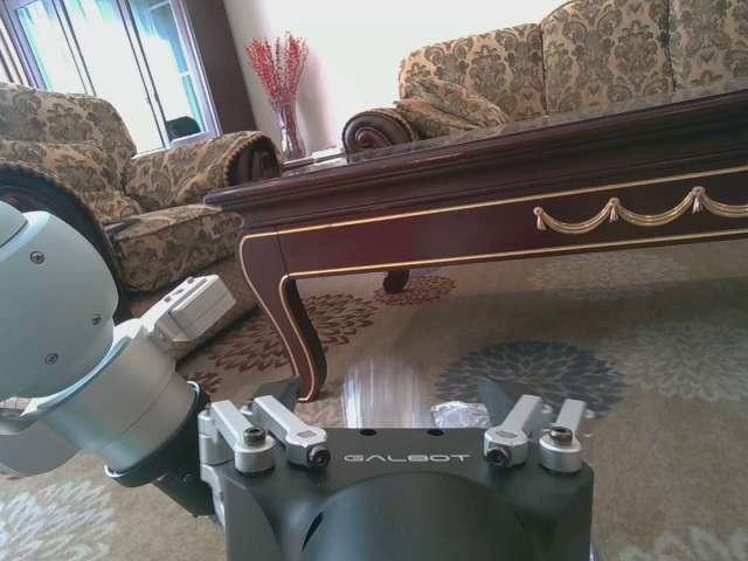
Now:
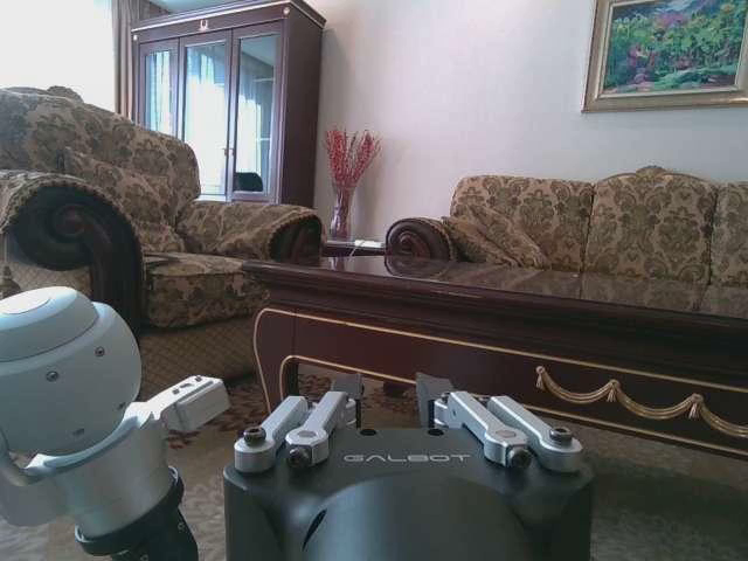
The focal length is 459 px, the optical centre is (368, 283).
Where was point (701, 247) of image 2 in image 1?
[661, 58]
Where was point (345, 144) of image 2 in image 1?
[270, 55]
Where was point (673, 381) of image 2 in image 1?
[672, 181]
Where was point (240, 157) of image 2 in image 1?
[164, 102]
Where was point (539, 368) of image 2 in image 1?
[536, 210]
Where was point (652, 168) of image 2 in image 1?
out of view
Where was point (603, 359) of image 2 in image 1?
[598, 180]
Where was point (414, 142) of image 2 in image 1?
[341, 31]
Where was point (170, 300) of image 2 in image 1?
[145, 262]
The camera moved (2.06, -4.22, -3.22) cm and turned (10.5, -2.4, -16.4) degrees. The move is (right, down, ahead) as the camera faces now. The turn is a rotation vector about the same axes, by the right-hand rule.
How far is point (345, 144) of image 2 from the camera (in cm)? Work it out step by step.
Same point in image 1: (270, 55)
Lens distortion: small
Without the rotation = (270, 55) rotated by (-10.5, 2.4, 16.4) degrees = (348, 138)
Parallax in y = 138 - 144 = -6 px, too small to triangulate
Estimated depth ≈ 301.0 cm
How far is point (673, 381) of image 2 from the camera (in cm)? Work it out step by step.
Same point in image 1: (672, 181)
Lens distortion: small
Without the rotation = (672, 181) rotated by (-10.5, 2.4, 16.4) degrees = (703, 358)
Parallax in x = 703 - 673 = 30 px
Pixels from centre = 703 - 368 = 335 px
Depth = (focal length * move right - pixels from centre * move ahead) / parallax = (459 * 2.06 - 335 * (-3.22)) / 30 = (945.54 - (-1078.7)) / 30 = 2024.24 / 30 = 67.5 cm
